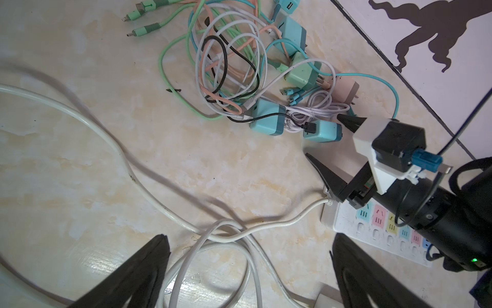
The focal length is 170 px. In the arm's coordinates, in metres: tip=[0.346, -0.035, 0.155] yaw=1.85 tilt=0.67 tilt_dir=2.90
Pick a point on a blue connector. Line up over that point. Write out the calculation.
Blue connector: pixel (426, 160)
Going straight down, the gripper lands at: (206, 198)
Offset right in the image ≈ 0.169 m
Offset up in the image ≈ 0.044 m
Image right, in the arm's axes = (cos(yaw), sin(yaw)) = (cos(1.85), sin(1.85)) = (-0.276, 0.961)
Image up, in the arm's axes = (-sin(yaw), cos(yaw)) = (-0.961, -0.276)
Move = offset right × image right + offset up × image up = 0.169 × (-0.276, 0.961) + 0.044 × (-0.961, -0.276) = (-0.089, 0.150) m
New position = tip + move = (0.346, -0.035) + (-0.089, 0.150) = (0.257, 0.115) m
Distance to move = √((-0.089)² + 0.150²) = 0.174 m
Lined up to begin with (within 0.02 m)? 0.174 ≥ 0.02, so no
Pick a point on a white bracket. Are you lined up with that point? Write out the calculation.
White bracket: pixel (363, 134)
Going straight down, the gripper lands at: (206, 198)
Offset right in the image ≈ 0.132 m
Offset up in the image ≈ 0.069 m
Image right, in the arm's axes = (cos(yaw), sin(yaw)) = (cos(1.85), sin(1.85)) = (-0.276, 0.961)
Image up, in the arm's axes = (-sin(yaw), cos(yaw)) = (-0.961, -0.276)
Move = offset right × image right + offset up × image up = 0.132 × (-0.276, 0.961) + 0.069 × (-0.961, -0.276) = (-0.103, 0.108) m
New position = tip + move = (0.346, -0.035) + (-0.103, 0.108) = (0.243, 0.073) m
Distance to move = √((-0.103)² + 0.108²) = 0.149 m
Lined up (within 0.02 m)? 0.149 ≥ 0.02, so no
